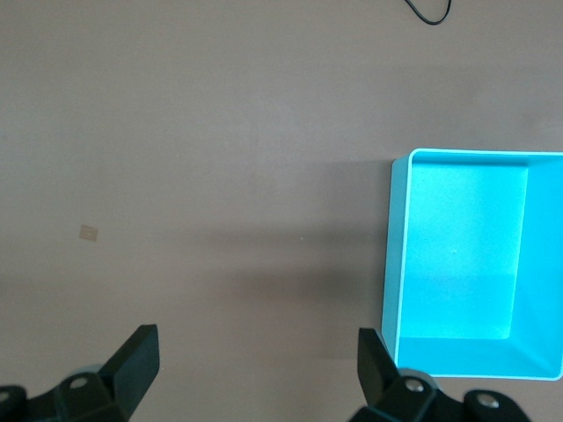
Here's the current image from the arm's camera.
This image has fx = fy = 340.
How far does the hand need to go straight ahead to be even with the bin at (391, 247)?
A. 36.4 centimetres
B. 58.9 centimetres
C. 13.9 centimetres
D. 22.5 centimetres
A.
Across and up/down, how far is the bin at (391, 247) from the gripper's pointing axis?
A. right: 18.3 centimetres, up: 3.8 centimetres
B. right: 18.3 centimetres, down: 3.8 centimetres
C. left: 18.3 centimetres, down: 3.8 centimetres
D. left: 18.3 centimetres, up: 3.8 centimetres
B.
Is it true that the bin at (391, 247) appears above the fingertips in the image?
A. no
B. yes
B.
